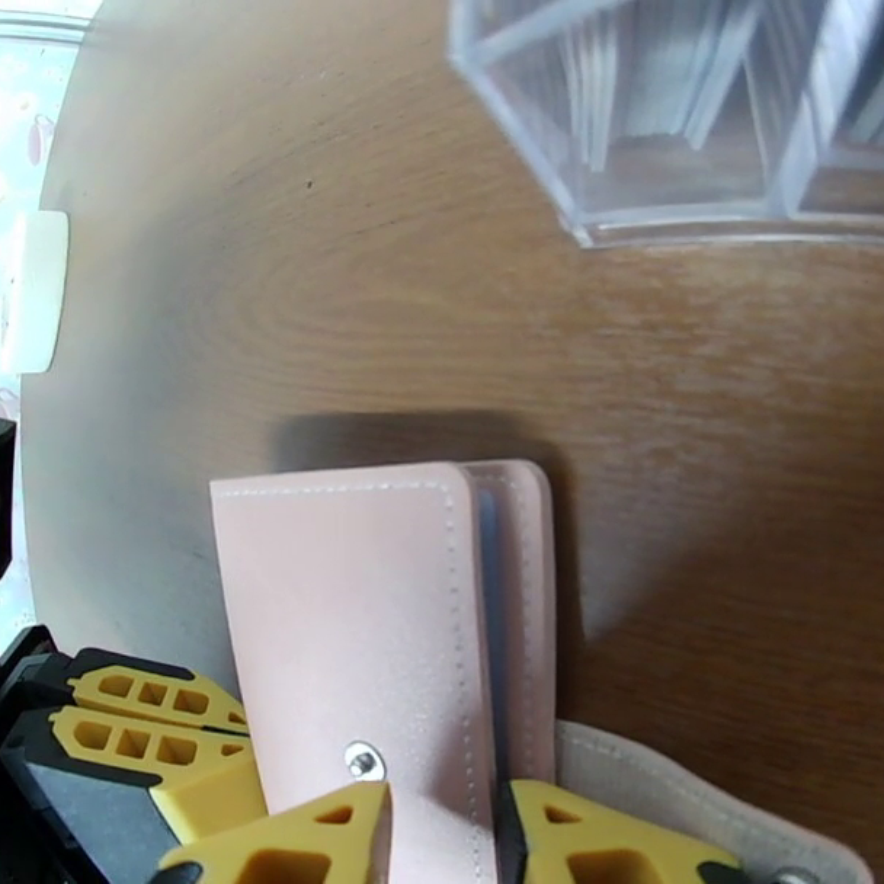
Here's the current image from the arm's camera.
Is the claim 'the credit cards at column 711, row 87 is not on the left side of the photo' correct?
yes
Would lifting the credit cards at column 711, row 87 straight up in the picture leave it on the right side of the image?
yes
